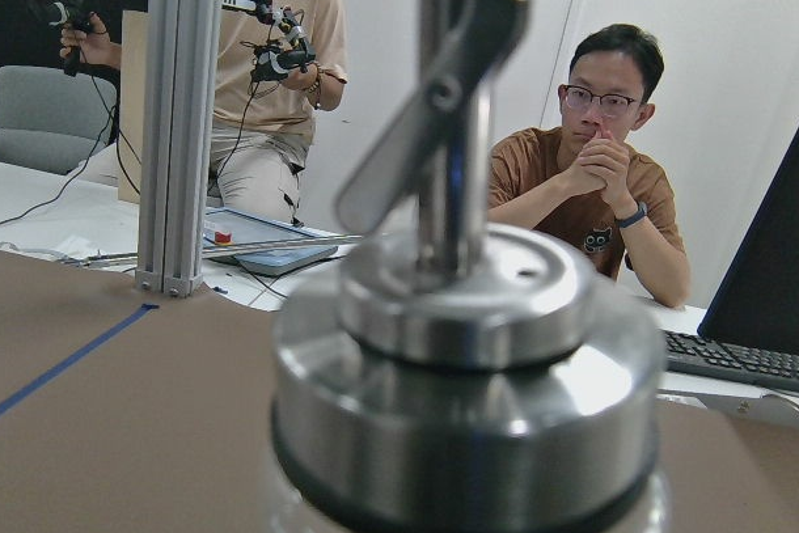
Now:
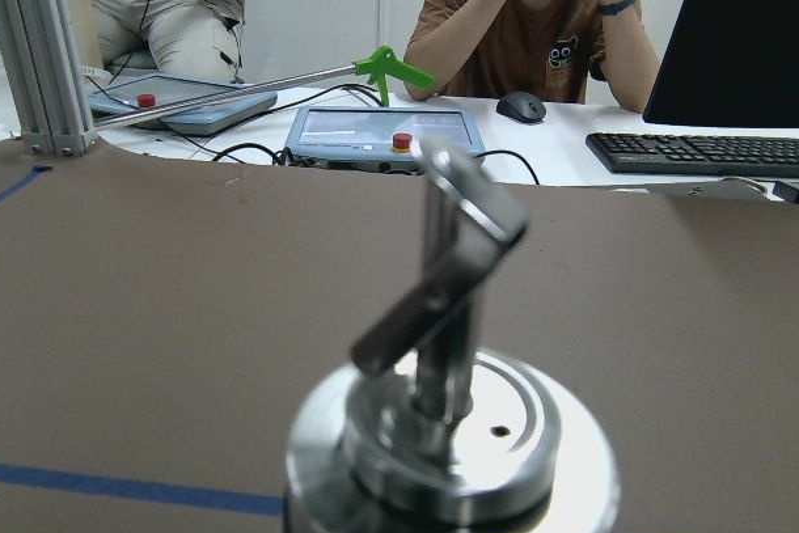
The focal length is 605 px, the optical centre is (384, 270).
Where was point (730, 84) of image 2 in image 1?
[780, 314]
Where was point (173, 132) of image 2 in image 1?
[242, 269]
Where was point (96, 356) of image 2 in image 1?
[220, 521]
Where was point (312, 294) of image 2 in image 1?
hidden
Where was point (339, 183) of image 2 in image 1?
hidden
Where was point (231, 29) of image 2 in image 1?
[295, 174]
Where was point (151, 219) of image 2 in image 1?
[254, 374]
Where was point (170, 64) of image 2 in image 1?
[237, 198]
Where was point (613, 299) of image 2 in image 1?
[692, 523]
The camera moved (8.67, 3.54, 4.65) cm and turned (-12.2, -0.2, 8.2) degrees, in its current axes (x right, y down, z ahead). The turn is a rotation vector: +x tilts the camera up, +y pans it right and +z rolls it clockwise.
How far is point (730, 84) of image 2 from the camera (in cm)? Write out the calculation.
Same point in image 1: (780, 314)
Lens distortion: small
Without the rotation = (780, 314) rotated by (12.2, 0.2, -8.2) degrees = (783, 126)
Disparity in x = 783 - 730 = 53 px
Pixels from centre = 783 - 384 = 399 px
Depth = (focal length × move right - pixels from centre × move ahead) / disparity = (605 × 8.67 - 399 × 4.65) / 53 = (5245.35 - 1855.35) / 53 = 3390 / 53 = 64.0 cm
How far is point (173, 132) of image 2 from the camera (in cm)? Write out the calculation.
Same point in image 1: (242, 269)
Lens distortion: small
Without the rotation = (242, 269) rotated by (12.2, 0.2, -8.2) degrees = (233, 159)
Disparity in x = 233 - 173 = 60 px
Pixels from centre = 233 - 384 = -151 px
Depth = (focal length × move right - pixels from centre × move ahead) / disparity = (605 × 8.67 - (-151) × 4.65) / 60 = (5245.35 - (-702.15)) / 60 = 5947.5 / 60 = 99.1 cm
